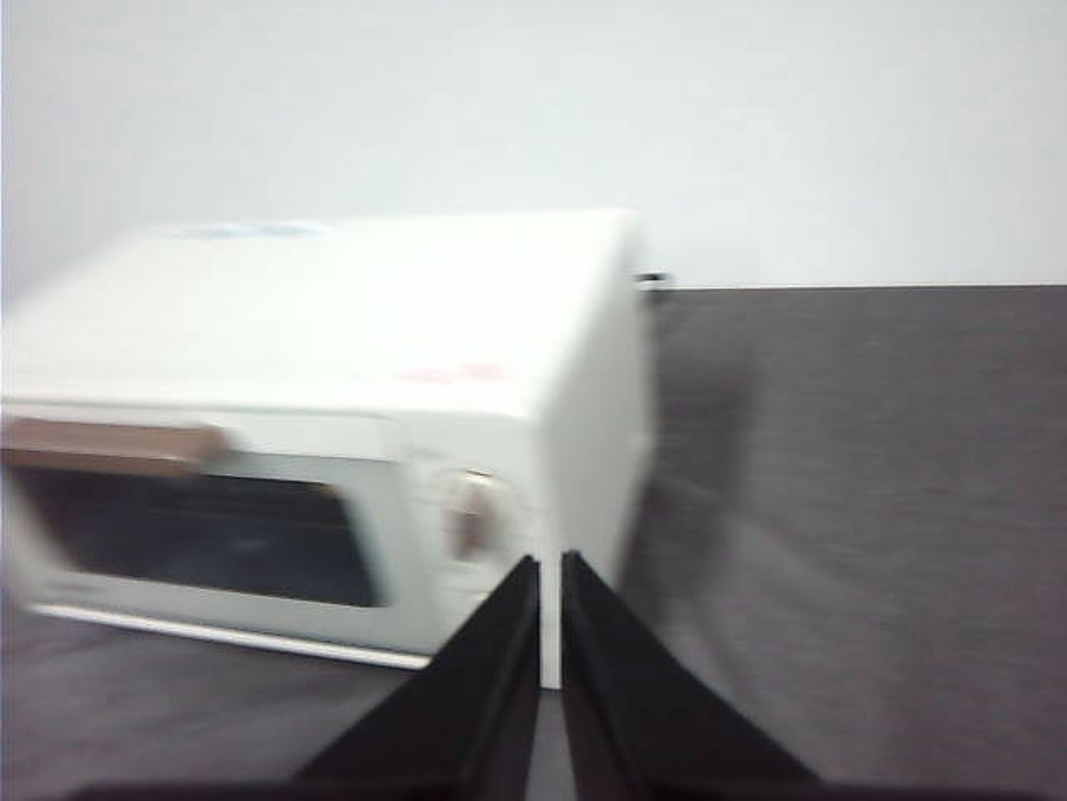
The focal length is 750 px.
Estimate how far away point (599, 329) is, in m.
0.363
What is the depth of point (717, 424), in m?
0.582
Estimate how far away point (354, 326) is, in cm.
36.2
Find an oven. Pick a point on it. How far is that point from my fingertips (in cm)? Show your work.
Where the fingertips would meet: at (552, 578), depth ~ 12.3 cm
Oven: at (334, 434), depth ~ 31.6 cm
Forward = object depth - fingertip depth = 31.6 - 12.3 = 19.3 cm
Right of the fingertips ~ -9.0 cm
Down from the fingertips ~ -1.4 cm
Straight-line distance = sqrt(forward**2 + right**2 + down**2) = sqrt(19.3**2 + (-9.0)**2 + (-1.4)**2) = 21.3 cm
